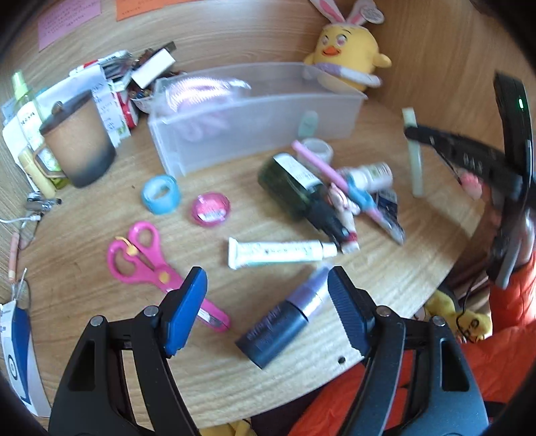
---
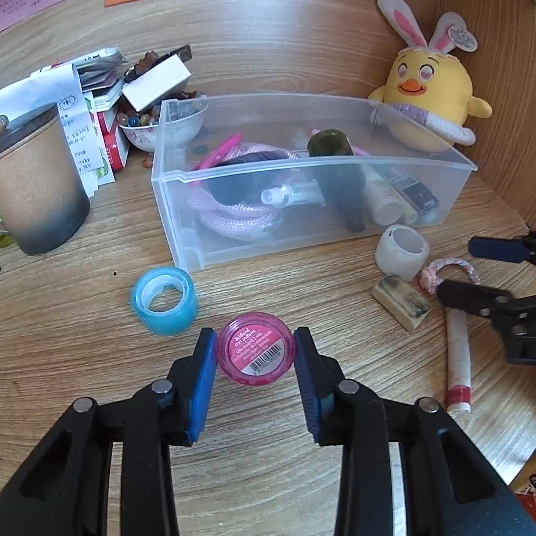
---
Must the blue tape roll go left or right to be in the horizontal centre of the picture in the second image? right
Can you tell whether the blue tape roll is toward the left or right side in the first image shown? left
